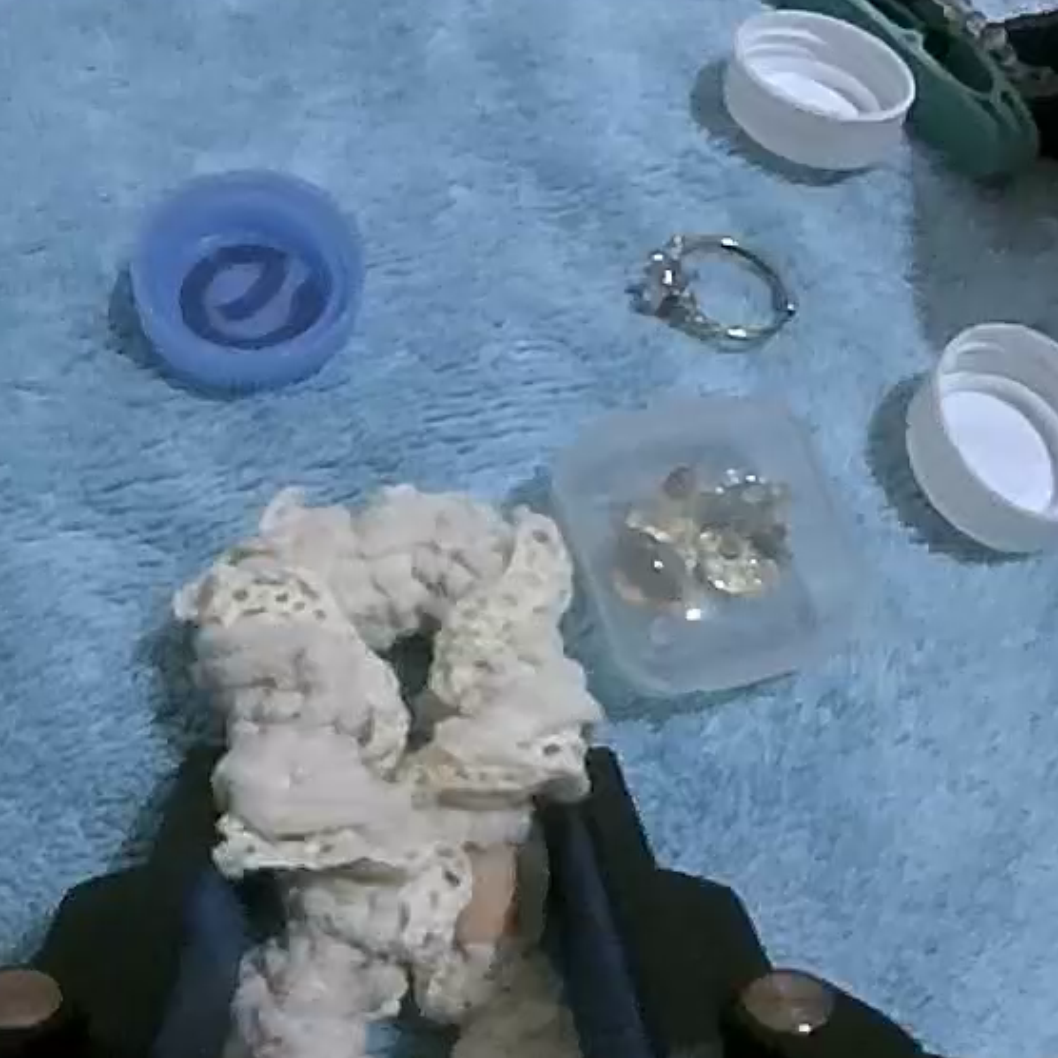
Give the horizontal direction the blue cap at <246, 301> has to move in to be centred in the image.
right
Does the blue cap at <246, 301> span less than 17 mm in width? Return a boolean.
false
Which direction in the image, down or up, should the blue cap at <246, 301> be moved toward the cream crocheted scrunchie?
down
